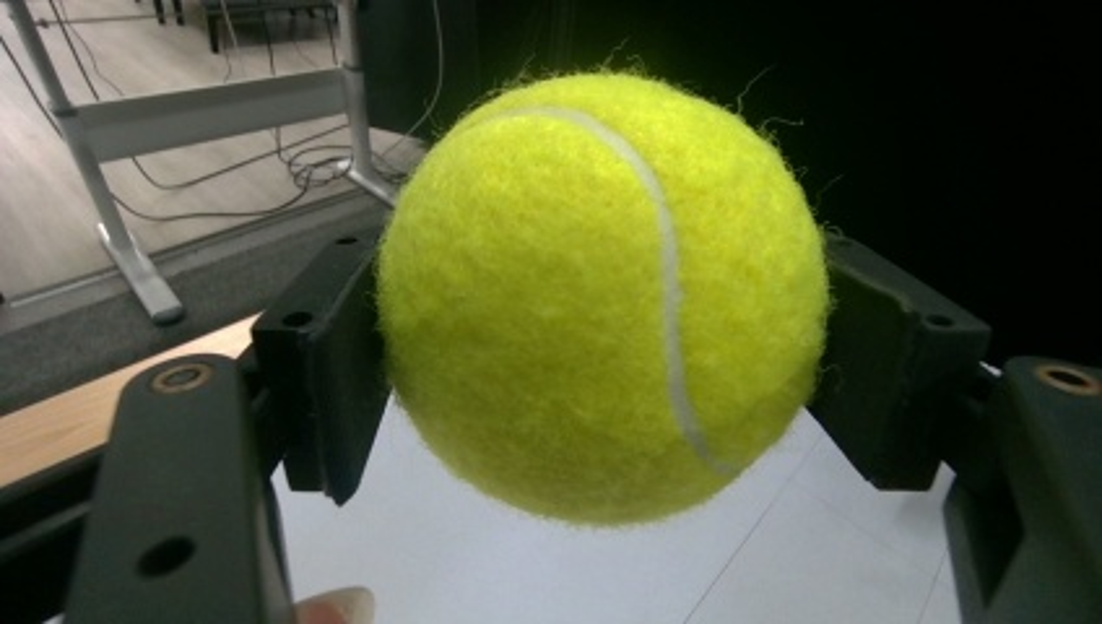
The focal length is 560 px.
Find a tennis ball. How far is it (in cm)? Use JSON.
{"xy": [601, 271], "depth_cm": 7.2}
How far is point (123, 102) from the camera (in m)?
1.38
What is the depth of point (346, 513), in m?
0.32
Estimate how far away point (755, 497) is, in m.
0.36
